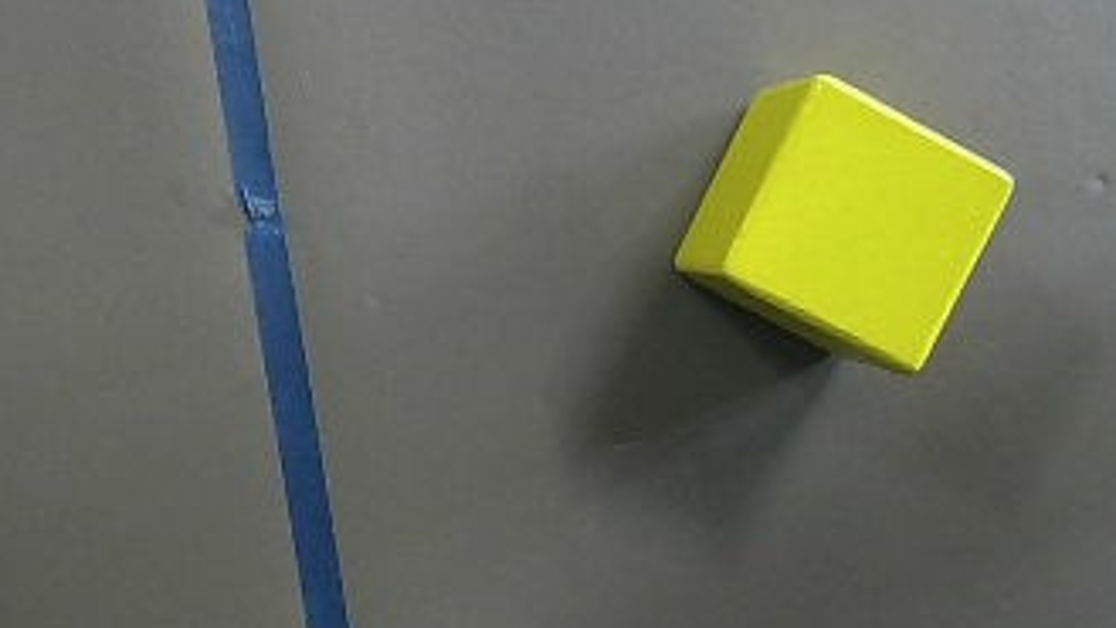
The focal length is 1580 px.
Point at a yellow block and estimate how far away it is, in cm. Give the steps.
Location: (846, 218)
Endpoints: (726, 160), (966, 280)
Apparent size = √((966 - 726)² + (280 - 160)²) = 268 px
Real size ≈ 5.9 cm
Distance = focal length × real size / apparent size = 1580 × 5.9 / 268 = 34.8 cm
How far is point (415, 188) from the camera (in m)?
0.377
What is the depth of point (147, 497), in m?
0.373
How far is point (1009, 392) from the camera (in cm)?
38.9
